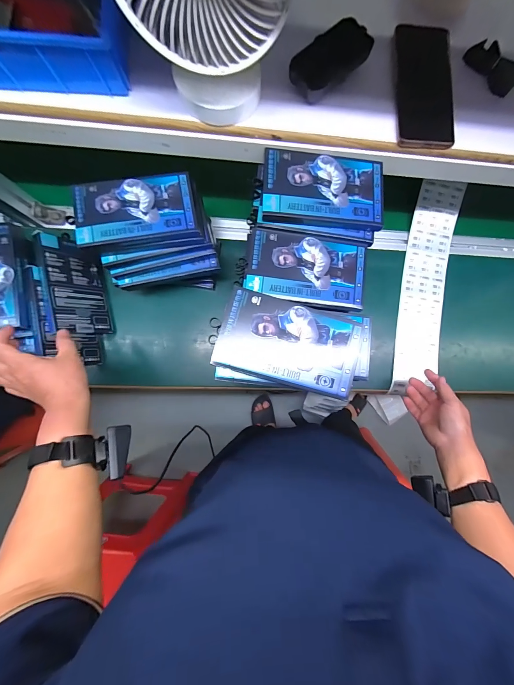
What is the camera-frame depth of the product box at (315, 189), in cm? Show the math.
Edges: (263, 181), (383, 196)
True size across the view ≈ 16.3 cm
Size in the image = √((383 − 263)² + (196 − 181)²) = 121 px
Focal length ≈ 290 px
Distance = focal length × true size ÷ size in the image = 290 × 16.3 ÷ 121 = 39.1 cm
